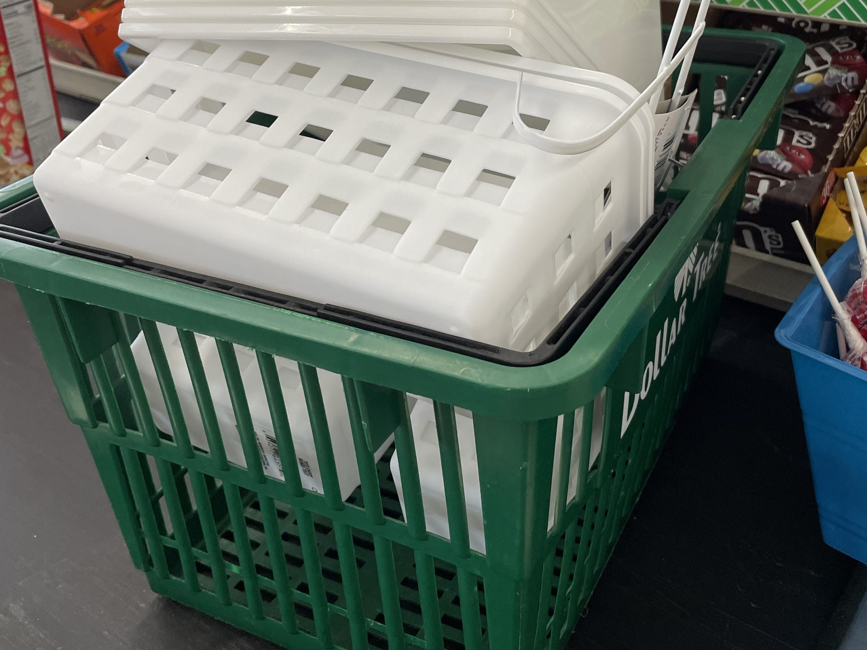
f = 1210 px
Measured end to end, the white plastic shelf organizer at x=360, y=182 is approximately 0.247 m.
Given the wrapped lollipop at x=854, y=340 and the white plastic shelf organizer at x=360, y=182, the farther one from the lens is the wrapped lollipop.
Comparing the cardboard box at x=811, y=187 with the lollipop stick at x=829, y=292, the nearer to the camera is the lollipop stick.
